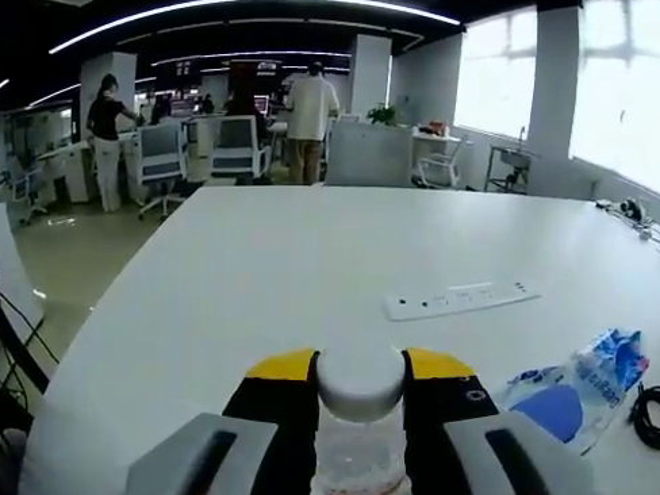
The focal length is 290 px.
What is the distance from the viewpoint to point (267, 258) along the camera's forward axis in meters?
0.491

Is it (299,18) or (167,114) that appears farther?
(299,18)

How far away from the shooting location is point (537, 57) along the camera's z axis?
1.942 m

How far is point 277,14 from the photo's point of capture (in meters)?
3.719

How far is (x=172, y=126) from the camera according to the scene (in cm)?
220.4

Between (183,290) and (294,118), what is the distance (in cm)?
237.3

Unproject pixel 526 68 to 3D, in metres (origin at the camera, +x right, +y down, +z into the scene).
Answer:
(2.244, -2.064, 2.224)

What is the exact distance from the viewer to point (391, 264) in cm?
49.1

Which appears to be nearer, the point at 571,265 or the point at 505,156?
the point at 571,265

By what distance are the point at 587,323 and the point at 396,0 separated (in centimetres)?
469.5

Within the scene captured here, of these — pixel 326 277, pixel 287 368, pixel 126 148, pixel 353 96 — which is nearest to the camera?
pixel 287 368

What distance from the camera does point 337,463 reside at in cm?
19.4

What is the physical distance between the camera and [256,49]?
15.333 ft

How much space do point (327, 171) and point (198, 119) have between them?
1740 millimetres

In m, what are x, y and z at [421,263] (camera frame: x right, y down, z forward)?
(0.164, 0.030, 0.497)

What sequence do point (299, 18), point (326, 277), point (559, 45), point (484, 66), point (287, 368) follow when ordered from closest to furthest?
point (287, 368)
point (326, 277)
point (559, 45)
point (484, 66)
point (299, 18)

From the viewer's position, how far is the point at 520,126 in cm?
256.9

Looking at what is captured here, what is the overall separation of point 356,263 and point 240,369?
27.7 cm

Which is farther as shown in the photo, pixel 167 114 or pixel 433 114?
pixel 433 114

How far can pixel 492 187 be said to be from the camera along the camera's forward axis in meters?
2.803

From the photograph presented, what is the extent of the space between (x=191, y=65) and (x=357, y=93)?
3.488 meters

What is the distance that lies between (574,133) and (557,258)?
2438mm

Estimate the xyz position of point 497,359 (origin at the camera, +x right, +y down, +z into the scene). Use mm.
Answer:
(200, 143, 289)
